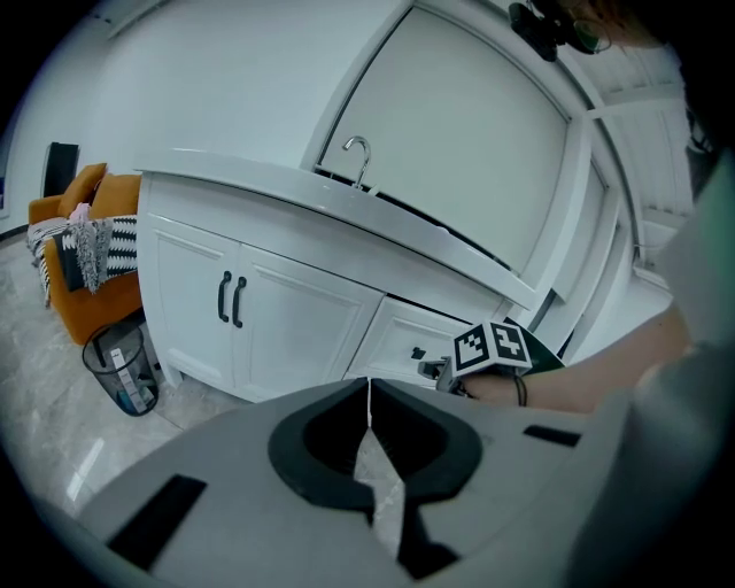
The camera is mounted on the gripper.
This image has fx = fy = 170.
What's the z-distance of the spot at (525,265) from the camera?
106.7 cm, roughly.
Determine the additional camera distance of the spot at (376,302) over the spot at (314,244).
Depth difference is 5.4 cm.
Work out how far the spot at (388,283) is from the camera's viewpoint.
Estimated at 32.9 cm.
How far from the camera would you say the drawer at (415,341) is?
Its depth is about 39.3 cm.
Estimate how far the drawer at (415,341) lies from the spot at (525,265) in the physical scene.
That's roughly 135.2 cm.
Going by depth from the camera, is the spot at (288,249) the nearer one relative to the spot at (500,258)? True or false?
true
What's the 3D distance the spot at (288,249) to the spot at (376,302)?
Looks like 19.2 cm.
